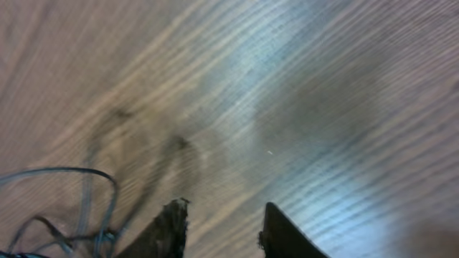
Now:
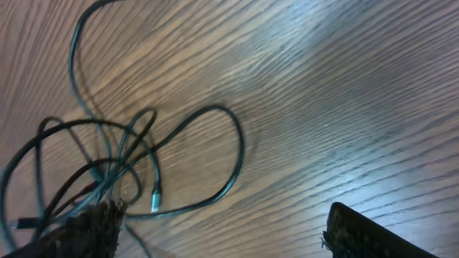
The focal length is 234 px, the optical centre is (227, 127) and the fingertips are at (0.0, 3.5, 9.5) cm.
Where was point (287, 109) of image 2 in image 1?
[235, 140]
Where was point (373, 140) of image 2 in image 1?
[309, 161]
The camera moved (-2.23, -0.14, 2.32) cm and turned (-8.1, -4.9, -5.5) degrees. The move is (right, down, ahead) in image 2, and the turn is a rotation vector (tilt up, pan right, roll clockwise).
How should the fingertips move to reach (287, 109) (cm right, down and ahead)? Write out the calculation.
Match in image 1: (235, 140)
Lens distortion: small
With the camera's turn undone = (235, 140) rotated by (8.1, 4.9, 5.5) degrees = (255, 109)
Parallax in x = 255 − 287 = -32 px
Pixels from centre = 255 − 227 = 28 px
Depth = (focal length × move right − pixels from centre × move ahead) ÷ parallax = (234 × (-2.23) − 28 × 2.32) ÷ (-32) = (-521.82 − 64.96) ÷ (-32) = -586.78 ÷ (-32) = 18.3 cm
Right of the camera = (x − centre x) × depth ÷ focal length = (287 − 227) × 18.3 ÷ 234 = 4.7 cm
Down from the camera = (y − centre y) × depth ÷ focal length = (109 − 127) × 18.3 ÷ 234 = -1.4 cm
From the fingertips = (right, down, depth) − fingertips = (4.7, -1.4, 18.3) − (0.0, 3.5, 9.5) = (4.7, -4.9, 8.8) cm
Would closing now pinch that exact spot? no
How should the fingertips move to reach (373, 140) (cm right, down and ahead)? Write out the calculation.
Match in image 1: (309, 161)
Lens distortion: small
With the camera's turn undone = (309, 161) rotated by (8.1, 4.9, 5.5) degrees = (329, 137)
Parallax in x = 329 − 373 = -44 px
Pixels from centre = 329 − 227 = 102 px
Depth = (focal length × move right − pixels from centre × move ahead) ÷ parallax = (234 × (-2.23) − 102 × 2.32) ÷ (-44) = (-521.82 − 236.64) ÷ (-44) = -758.46 ÷ (-44) = 17.2 cm
Right of the camera = (x − centre x) × depth ÷ focal length = (373 − 227) × 17.2 ÷ 234 = 10.7 cm
Down from the camera = (y − centre y) × depth ÷ focal length = (140 − 127) × 17.2 ÷ 234 = 1.0 cm
From the fingertips = (right, down, depth) − fingertips = (10.7, 1.0, 17.2) − (0.0, 3.5, 9.5) = (10.7, -2.5, 7.7) cm
Would closing now pinch that exact spot? no
